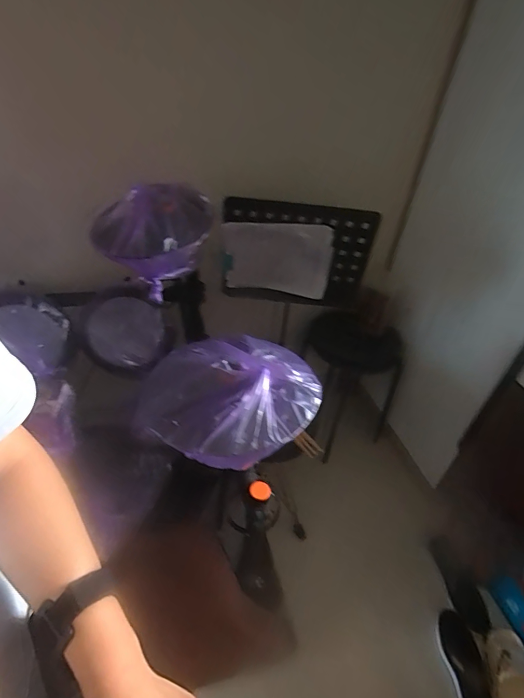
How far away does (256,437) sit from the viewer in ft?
1.86

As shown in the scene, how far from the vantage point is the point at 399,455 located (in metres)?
1.45

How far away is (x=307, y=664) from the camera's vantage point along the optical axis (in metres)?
1.29

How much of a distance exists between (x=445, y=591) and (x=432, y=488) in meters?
0.31

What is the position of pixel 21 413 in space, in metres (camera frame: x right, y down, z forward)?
(-0.186, 0.050, 0.301)

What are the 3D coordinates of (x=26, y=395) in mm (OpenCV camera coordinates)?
(-187, 37, 308)

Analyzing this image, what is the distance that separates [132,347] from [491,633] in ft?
4.27

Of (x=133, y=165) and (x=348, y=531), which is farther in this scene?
(x=348, y=531)

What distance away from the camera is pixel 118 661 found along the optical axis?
0.950 feet

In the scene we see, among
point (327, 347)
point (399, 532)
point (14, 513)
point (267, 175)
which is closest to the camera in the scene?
point (14, 513)

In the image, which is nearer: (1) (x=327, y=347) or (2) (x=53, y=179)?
(2) (x=53, y=179)

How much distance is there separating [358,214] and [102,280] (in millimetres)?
702

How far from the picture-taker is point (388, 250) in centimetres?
117.1

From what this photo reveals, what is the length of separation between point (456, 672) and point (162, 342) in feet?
3.77

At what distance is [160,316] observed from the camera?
1044 mm

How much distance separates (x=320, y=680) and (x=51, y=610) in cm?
134.6

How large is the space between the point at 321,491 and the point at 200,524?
0.66 m

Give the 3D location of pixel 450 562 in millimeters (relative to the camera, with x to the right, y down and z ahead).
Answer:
(614, 695, 1264)

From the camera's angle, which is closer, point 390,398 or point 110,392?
point 110,392

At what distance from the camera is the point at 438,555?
1289mm

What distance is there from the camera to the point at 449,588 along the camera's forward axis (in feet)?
4.08

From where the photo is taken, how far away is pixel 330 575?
4.607 ft

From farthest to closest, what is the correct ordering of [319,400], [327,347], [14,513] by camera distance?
[327,347] → [319,400] → [14,513]
